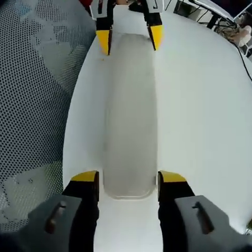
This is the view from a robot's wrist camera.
Query: Along the camera's optical axis, how much farther is pixel (192, 56) than pixel (170, 148)? I need it in metres. Just the number.
Result: 0.036
Query: How far do you reckon pixel (137, 206) is from the case @ (129, 105)? I need it in metres. Just the number.
Result: 0.135
Query: Is it more than 0.08 m from the camera to the case @ (129, 105)?
Result: yes
